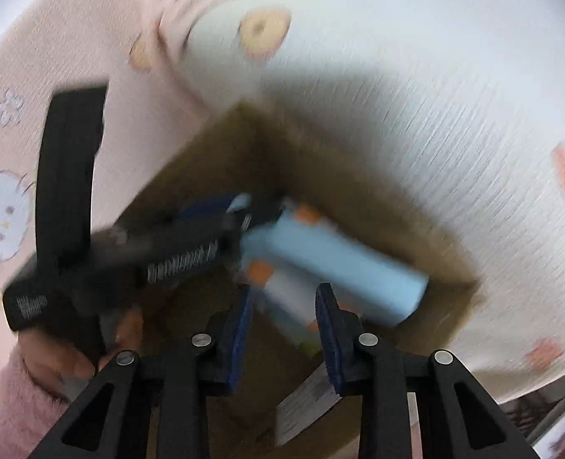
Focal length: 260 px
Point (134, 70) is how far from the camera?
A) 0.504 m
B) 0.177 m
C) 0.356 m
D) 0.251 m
D)
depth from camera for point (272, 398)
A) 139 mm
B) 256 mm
B)
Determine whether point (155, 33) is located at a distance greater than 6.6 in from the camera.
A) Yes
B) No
A)
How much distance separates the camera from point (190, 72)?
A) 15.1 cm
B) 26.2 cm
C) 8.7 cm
B)
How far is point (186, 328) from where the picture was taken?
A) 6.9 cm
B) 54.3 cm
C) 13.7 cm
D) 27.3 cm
D)
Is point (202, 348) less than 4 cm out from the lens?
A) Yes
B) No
B)
